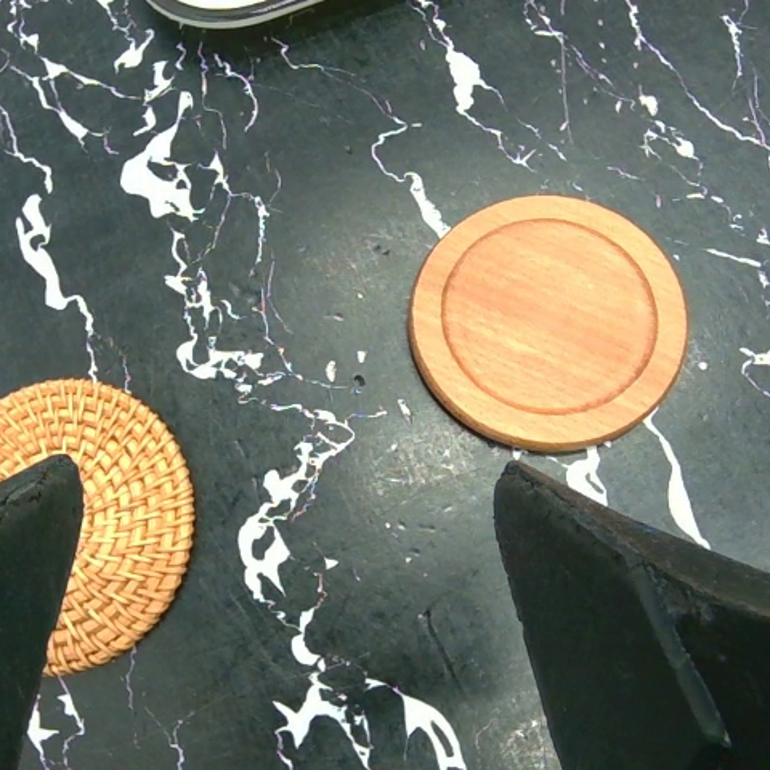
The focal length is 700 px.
Query: width check, the ringed coaster at pixel (547, 312) vs 5 centimetres: is it wider
True or false?
Result: true
Query: So how far is the wicker coaster at pixel (71, 417) from the ringed coaster at pixel (547, 312)?
Result: ~16.6 centimetres
